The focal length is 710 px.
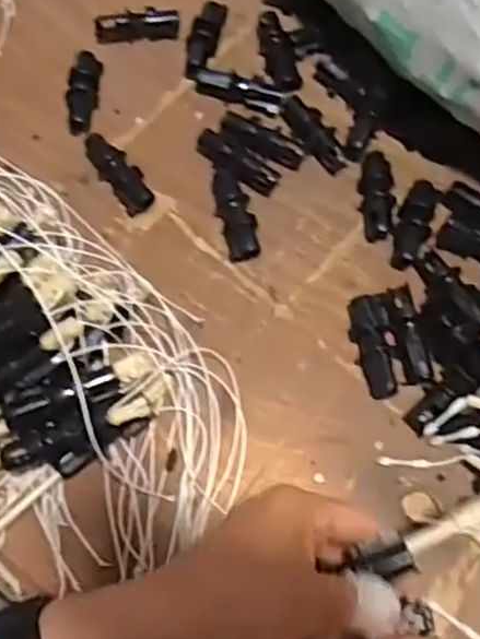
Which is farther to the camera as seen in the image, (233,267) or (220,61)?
(220,61)

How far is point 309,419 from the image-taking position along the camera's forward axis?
0.454 m

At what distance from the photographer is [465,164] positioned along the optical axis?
0.514m

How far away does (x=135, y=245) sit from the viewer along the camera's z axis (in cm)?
50.0

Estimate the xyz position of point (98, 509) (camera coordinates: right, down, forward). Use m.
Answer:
(-0.084, 0.113, 0.425)

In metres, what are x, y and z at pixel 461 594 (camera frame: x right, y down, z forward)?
(0.127, 0.158, 0.419)

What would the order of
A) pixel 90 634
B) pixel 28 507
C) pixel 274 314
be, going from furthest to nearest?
pixel 274 314
pixel 28 507
pixel 90 634

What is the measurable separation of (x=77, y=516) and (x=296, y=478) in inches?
5.25

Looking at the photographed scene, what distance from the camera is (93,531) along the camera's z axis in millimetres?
420

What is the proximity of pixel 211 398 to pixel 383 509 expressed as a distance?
0.406 feet

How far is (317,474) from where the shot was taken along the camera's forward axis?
440 mm

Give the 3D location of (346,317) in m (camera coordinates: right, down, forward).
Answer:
(0.071, -0.002, 0.481)

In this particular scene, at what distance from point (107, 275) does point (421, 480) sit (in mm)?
237

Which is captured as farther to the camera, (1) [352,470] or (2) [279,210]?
(2) [279,210]

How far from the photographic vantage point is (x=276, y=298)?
0.486m

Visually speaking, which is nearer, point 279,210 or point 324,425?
point 324,425

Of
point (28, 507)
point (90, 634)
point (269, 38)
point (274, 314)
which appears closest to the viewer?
point (90, 634)

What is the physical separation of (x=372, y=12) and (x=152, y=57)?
7.30 inches

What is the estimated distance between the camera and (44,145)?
525 mm

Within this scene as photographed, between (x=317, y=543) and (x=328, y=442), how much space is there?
0.414 feet

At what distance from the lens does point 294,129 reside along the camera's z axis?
52.6 cm

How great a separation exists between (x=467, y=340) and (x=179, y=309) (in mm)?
184

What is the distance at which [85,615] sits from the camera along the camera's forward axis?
287 millimetres
